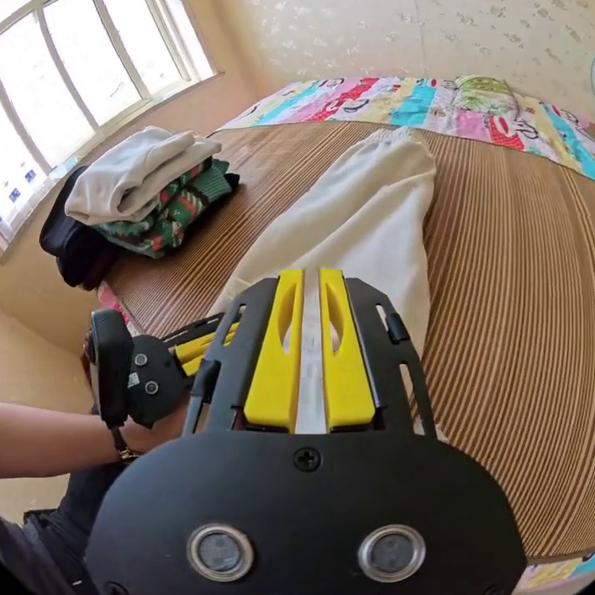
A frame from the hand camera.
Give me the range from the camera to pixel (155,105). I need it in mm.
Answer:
1033
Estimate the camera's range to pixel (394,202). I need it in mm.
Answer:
316
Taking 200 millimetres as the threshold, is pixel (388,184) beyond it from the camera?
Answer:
yep
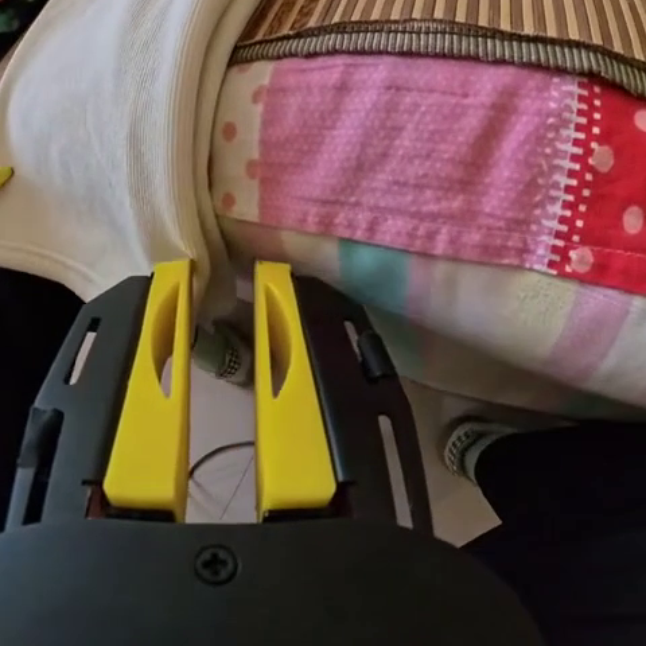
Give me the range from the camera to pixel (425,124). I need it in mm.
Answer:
120
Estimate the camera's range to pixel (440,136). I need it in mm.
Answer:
119
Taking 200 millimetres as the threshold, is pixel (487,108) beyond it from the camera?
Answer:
nope
